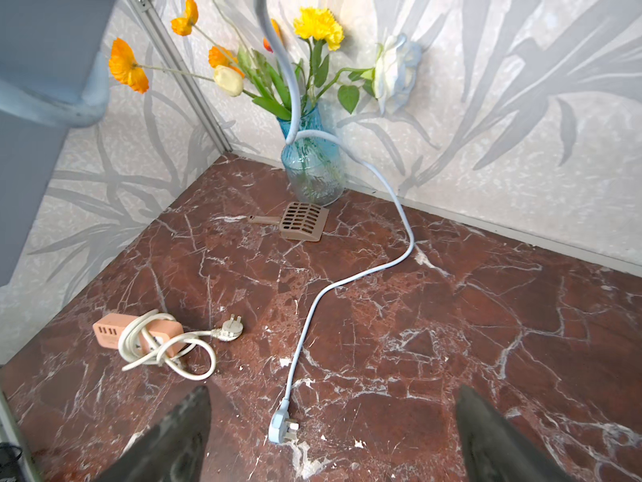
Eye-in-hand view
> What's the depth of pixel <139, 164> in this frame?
The camera is 72.7 centimeters from pixel <139, 164>.
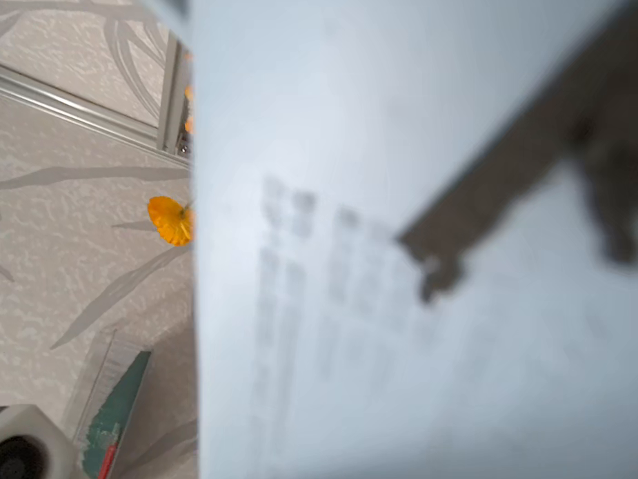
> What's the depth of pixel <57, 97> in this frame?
The camera is 73.1 centimeters from pixel <57, 97>.
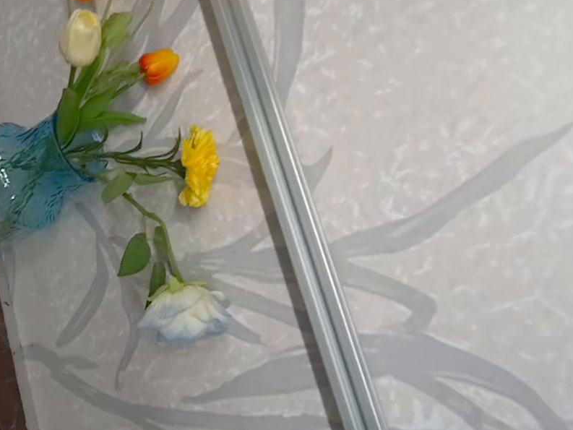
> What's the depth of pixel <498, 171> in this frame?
The camera is 45.5 centimeters from pixel <498, 171>.
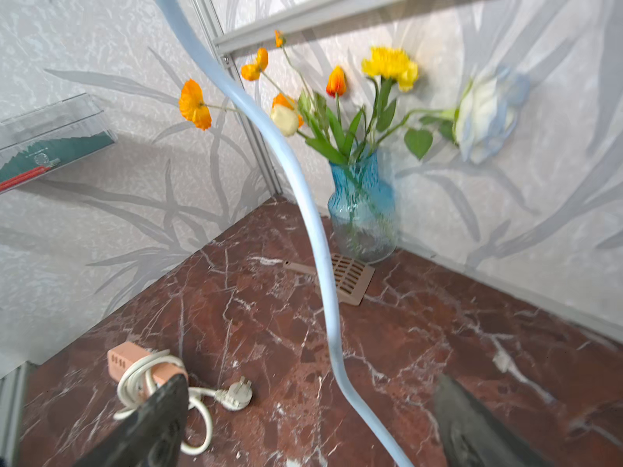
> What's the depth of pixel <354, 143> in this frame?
The camera is 47.5 centimeters from pixel <354, 143>.
